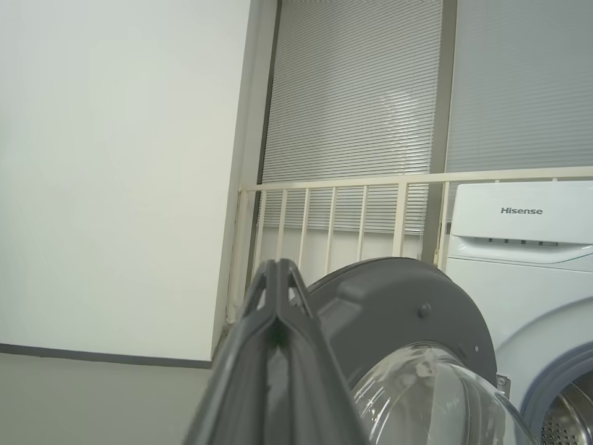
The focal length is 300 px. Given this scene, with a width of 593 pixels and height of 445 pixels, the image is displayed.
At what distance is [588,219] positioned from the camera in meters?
0.423

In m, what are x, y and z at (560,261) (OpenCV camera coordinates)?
(0.391, 0.057, 0.441)

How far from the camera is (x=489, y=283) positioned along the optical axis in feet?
1.615

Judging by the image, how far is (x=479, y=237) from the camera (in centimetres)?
51.2

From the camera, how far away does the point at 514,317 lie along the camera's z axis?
1.530 feet

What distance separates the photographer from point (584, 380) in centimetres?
42.7

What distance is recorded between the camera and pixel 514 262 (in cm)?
47.5

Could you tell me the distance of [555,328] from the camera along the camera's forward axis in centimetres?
44.4

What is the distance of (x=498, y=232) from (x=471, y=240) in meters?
0.042

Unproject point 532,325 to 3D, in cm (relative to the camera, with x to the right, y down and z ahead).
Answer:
(37.0, 16.1, 46.2)

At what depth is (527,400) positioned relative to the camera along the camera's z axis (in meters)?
0.451

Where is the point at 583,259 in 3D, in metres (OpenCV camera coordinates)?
(0.412, 0.052, 0.425)

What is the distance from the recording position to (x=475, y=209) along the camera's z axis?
0.518 meters
